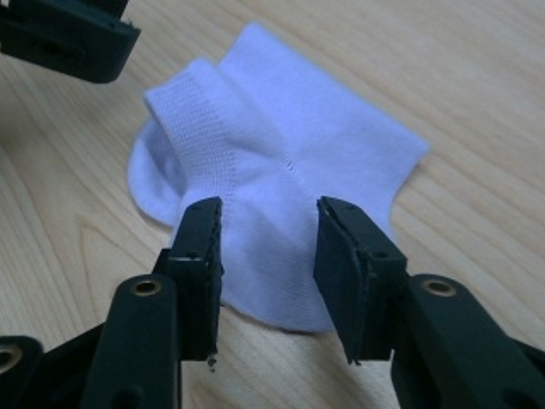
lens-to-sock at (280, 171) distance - 123 millimeters
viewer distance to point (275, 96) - 133 millimeters
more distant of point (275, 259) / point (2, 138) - point (2, 138)
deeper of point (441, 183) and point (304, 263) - point (441, 183)
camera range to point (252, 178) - 122 millimeters
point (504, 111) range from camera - 159 millimeters
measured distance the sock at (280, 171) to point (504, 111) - 102 millimeters
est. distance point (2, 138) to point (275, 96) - 123 millimeters
